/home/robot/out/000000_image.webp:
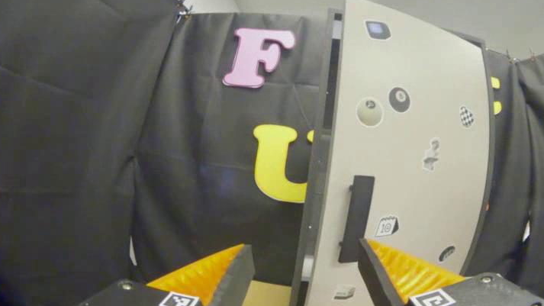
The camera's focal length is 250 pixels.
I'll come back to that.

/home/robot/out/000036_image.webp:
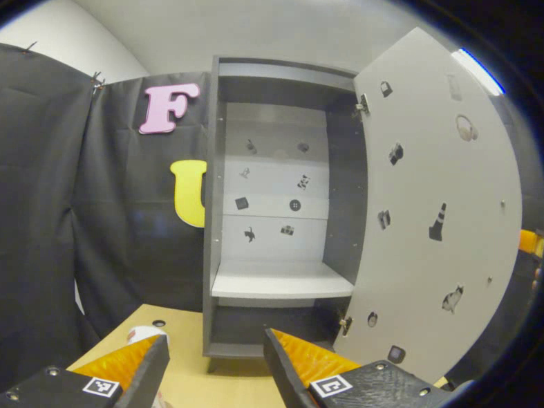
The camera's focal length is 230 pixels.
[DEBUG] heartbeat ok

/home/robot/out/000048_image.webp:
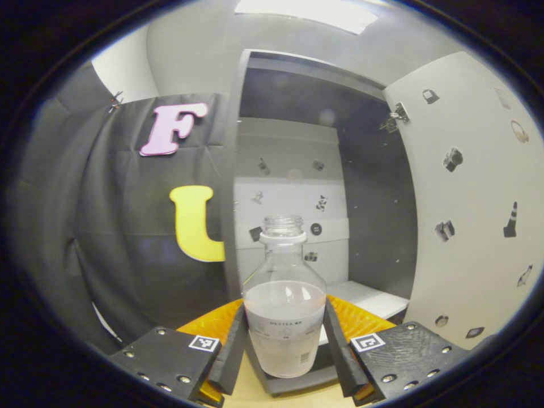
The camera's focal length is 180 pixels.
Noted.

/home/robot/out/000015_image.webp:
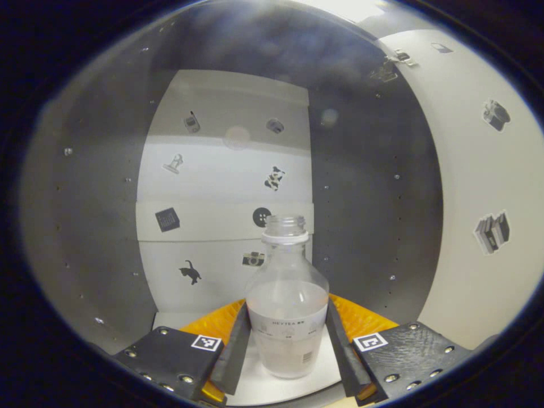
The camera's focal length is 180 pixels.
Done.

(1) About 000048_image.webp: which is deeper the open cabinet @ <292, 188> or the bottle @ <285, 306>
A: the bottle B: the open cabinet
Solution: B
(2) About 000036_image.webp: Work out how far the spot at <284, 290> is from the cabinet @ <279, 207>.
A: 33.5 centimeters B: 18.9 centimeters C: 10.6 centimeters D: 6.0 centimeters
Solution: A
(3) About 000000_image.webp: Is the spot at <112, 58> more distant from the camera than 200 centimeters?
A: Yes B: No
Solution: B
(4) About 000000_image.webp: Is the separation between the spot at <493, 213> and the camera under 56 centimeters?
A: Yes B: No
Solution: B
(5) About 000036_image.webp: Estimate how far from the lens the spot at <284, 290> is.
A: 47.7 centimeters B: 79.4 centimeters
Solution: A
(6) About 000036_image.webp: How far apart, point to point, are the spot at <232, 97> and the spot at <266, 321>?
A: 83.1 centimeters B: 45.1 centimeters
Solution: A
